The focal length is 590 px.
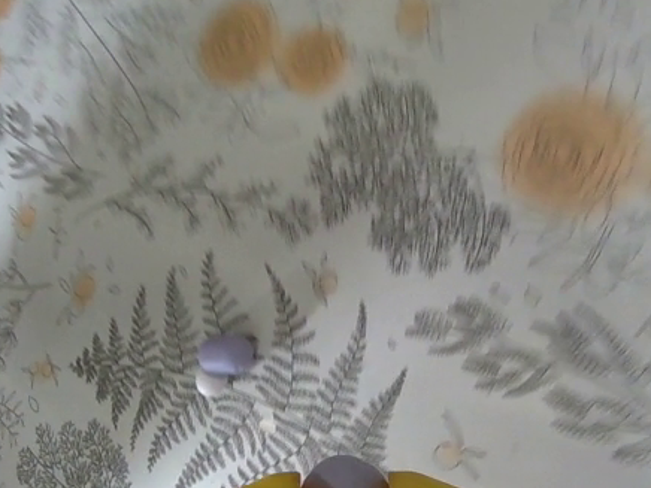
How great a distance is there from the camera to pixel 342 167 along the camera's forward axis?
0.728 ft

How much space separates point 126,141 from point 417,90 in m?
0.141

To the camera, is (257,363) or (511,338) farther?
(257,363)

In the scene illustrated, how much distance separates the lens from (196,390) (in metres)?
0.232

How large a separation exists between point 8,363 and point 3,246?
2.39 inches

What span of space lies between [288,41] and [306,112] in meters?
0.034

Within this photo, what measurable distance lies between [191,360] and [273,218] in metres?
0.067

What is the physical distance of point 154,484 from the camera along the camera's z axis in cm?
23.2

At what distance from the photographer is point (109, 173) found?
278 mm

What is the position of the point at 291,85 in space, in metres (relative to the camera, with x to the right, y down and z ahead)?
(-0.013, -0.064, 0.240)

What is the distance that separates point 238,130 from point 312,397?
0.114m

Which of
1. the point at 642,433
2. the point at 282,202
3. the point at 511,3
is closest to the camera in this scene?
the point at 642,433

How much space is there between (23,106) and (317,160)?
7.32 inches

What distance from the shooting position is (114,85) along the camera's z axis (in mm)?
287

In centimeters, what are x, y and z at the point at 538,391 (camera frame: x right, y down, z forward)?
(6.6, 4.6, 17.6)

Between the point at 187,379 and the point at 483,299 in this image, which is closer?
the point at 483,299

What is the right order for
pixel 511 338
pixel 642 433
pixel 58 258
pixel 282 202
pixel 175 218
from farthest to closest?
pixel 58 258 → pixel 175 218 → pixel 282 202 → pixel 511 338 → pixel 642 433

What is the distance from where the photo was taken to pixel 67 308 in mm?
273

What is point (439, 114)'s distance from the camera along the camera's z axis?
0.686 feet

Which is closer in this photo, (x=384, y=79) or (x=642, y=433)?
(x=642, y=433)

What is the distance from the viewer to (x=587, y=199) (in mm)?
181

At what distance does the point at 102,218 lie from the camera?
274 mm

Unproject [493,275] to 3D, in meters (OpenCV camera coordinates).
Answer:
(0.055, 0.010, 0.189)
